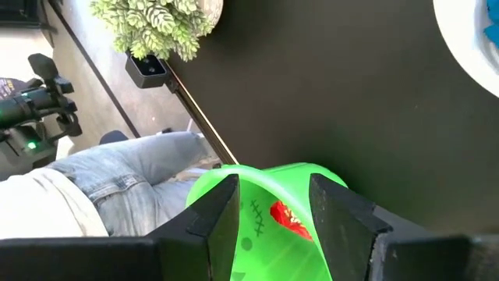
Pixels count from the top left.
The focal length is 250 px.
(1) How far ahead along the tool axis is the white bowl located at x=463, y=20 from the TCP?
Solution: The white bowl located at x=463, y=20: 5 cm.
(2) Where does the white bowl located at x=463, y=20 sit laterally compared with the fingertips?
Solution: That's 10 cm right.
